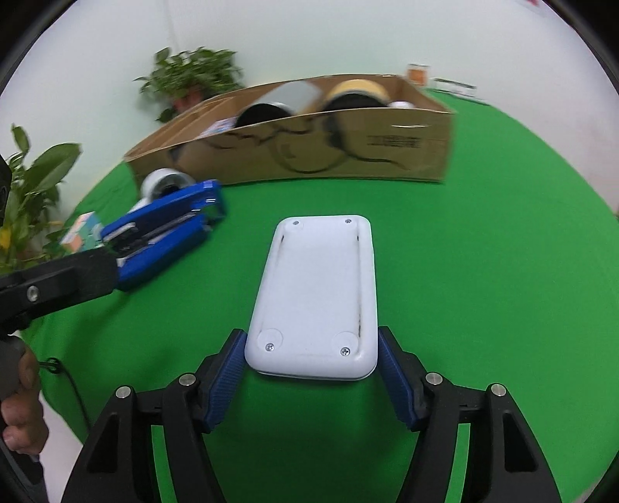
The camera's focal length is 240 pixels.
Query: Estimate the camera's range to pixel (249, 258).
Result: 7.7 inches
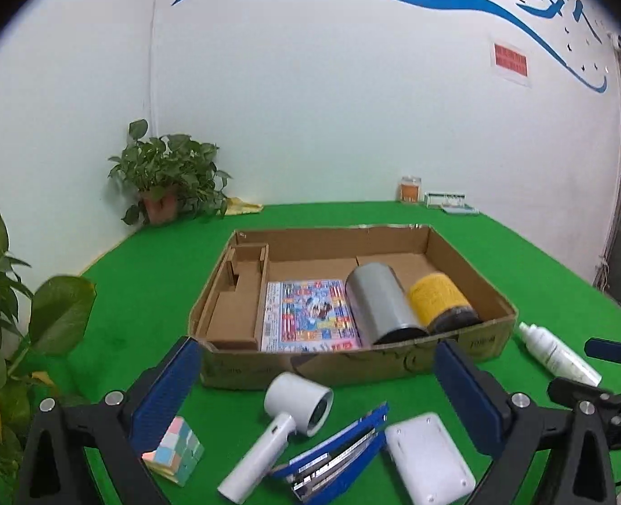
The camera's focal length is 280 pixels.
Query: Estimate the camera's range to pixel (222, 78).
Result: 35.4 inches
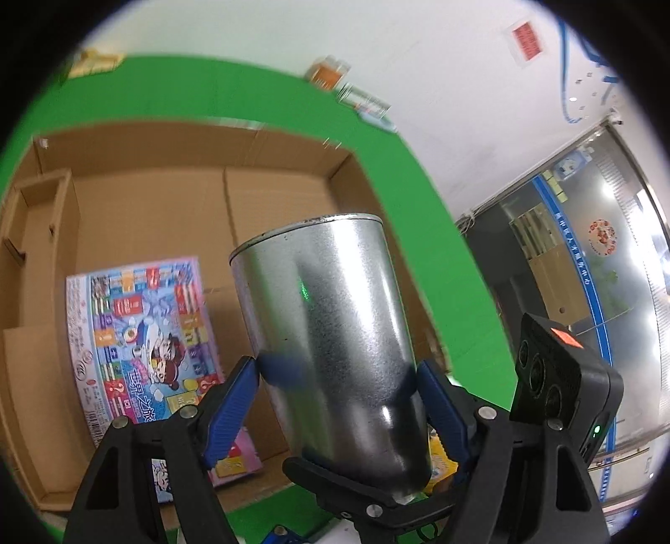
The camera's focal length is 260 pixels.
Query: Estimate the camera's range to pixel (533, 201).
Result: 66.1 inches
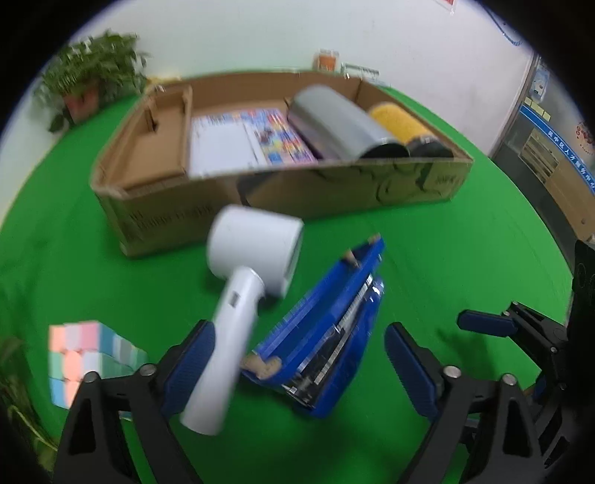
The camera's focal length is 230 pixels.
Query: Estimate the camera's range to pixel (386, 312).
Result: 7.5 inches
